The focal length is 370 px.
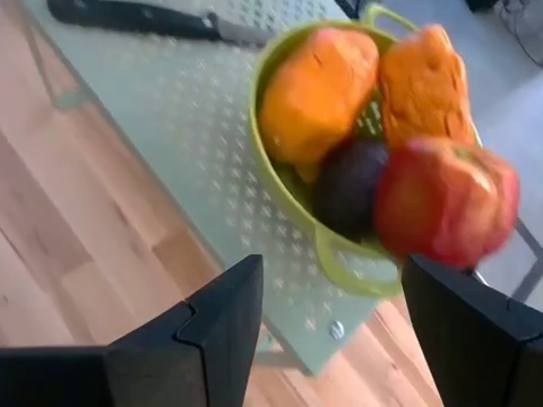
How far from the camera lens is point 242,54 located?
0.925 feet

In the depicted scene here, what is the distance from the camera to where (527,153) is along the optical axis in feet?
6.349

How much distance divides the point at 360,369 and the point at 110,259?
0.901 ft

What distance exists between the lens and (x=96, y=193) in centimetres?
36.2

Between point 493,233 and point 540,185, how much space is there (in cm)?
222.8

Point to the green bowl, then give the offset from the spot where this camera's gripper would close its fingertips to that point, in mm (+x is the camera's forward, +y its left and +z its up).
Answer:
(325, 244), offset (57, -4, 0)

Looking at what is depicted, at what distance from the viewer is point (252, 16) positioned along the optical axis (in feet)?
0.980

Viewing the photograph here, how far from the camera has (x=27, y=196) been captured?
34.3 centimetres

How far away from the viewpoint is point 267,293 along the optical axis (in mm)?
223

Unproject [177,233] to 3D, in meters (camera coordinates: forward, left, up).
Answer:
(0.372, 0.092, -0.030)

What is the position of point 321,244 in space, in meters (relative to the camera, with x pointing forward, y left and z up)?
(0.165, -0.023, -0.019)

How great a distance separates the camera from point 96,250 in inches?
13.58

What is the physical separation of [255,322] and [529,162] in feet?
7.705

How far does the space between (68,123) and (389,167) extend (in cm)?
33.6

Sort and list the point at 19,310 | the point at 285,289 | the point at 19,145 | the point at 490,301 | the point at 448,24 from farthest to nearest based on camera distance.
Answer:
1. the point at 448,24
2. the point at 19,145
3. the point at 19,310
4. the point at 285,289
5. the point at 490,301

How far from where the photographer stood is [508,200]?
0.465ft

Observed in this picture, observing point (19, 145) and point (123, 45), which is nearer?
point (123, 45)

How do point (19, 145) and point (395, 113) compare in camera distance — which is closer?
point (395, 113)
